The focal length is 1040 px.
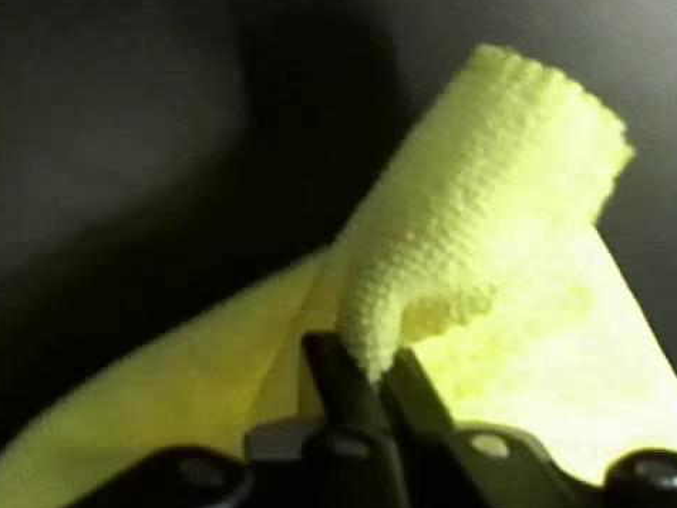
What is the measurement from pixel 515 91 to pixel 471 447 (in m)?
0.05

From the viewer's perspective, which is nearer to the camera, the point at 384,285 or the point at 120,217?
the point at 384,285

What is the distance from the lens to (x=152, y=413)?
0.18m

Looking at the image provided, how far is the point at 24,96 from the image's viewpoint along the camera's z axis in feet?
0.59

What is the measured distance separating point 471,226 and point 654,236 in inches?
3.20

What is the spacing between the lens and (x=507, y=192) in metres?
0.16

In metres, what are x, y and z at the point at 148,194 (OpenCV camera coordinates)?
(-0.036, -0.011, 0.196)

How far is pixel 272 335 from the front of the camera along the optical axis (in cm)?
18.3

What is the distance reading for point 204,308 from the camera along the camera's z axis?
0.693 ft

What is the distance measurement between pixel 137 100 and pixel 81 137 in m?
0.01

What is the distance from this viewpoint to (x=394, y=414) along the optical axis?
0.485 feet

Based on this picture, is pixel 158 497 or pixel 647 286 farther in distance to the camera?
pixel 647 286

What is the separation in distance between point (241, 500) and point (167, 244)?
9.2 cm

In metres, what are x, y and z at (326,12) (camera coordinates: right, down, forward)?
(-0.003, -0.042, 0.185)

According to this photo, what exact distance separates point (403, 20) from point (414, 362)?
0.06m

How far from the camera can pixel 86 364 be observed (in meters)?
0.21

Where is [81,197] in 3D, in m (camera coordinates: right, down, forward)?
(-0.049, -0.011, 0.194)

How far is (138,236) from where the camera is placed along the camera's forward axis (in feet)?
0.66

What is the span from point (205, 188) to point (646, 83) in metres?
0.08

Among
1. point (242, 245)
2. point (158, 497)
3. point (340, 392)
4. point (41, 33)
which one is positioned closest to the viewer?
point (158, 497)

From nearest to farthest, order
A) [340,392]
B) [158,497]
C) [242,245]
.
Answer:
[158,497], [340,392], [242,245]

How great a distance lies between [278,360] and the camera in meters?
0.18

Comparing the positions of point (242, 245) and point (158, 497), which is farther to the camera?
point (242, 245)
